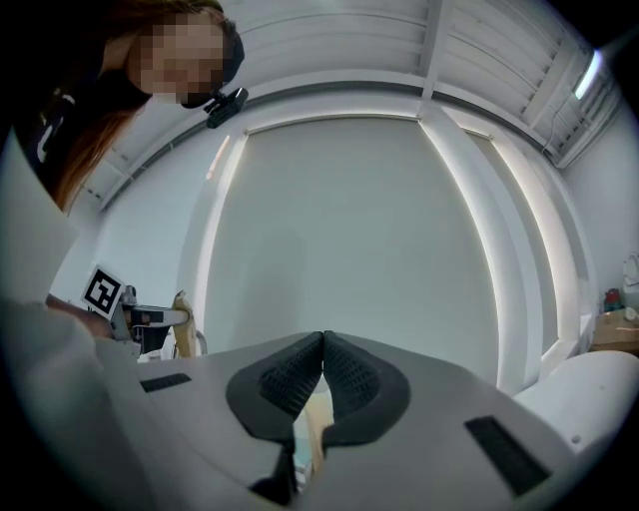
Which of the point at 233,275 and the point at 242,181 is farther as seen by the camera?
the point at 242,181

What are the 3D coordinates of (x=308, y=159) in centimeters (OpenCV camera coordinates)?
(-9.2, -66.8, 93.7)

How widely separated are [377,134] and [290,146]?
0.712 meters

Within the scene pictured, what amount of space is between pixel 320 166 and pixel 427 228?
0.751m

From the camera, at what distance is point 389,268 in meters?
0.670

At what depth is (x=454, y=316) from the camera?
1.848 ft

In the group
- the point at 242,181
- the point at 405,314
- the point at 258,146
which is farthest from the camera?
the point at 258,146

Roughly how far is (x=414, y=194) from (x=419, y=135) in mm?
768

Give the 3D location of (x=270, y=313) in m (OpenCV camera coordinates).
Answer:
(-0.238, 0.272, 0.656)

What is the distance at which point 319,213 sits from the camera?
79.3cm

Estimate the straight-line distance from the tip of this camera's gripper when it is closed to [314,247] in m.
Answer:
0.638

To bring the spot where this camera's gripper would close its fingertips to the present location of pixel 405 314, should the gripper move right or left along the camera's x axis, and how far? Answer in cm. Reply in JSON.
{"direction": "right", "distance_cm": 38.6}

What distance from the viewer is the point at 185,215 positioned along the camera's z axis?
68.7 cm

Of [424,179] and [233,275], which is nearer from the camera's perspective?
[233,275]

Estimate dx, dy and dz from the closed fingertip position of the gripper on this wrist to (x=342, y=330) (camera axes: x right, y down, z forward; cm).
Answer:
(10.0, 27.2, 50.0)

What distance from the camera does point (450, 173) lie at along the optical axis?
81.8 cm

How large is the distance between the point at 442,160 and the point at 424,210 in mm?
601

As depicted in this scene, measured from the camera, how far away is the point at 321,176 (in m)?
0.875

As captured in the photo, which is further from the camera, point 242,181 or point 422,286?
point 242,181

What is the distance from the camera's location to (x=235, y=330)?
25.36 inches

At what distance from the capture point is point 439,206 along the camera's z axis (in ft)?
2.447

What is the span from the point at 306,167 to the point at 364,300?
88.6cm

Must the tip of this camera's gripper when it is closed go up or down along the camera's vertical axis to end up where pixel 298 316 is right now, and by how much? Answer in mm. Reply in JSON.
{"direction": "down", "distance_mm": 222}

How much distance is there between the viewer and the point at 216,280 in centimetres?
73.4

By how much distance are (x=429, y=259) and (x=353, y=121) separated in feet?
4.291

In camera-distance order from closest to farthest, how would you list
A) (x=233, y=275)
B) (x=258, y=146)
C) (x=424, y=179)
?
(x=233, y=275), (x=424, y=179), (x=258, y=146)

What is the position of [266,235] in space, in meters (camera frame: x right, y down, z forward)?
(-0.299, -0.111, 0.784)
